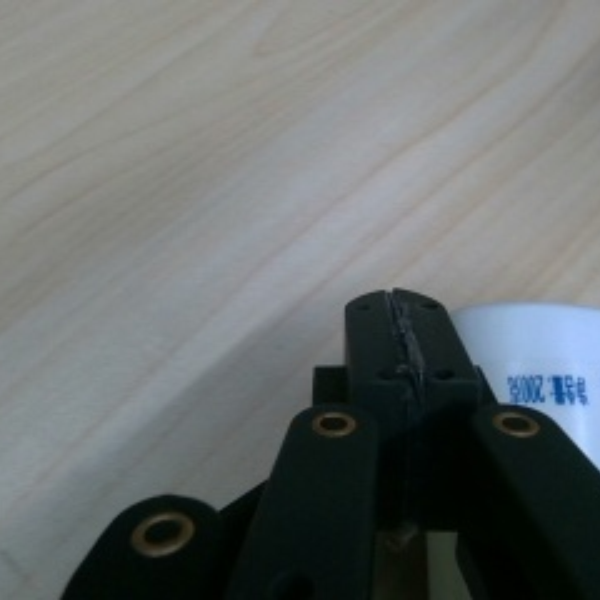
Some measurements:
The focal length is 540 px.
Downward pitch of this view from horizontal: 68°
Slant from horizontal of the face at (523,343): 20°
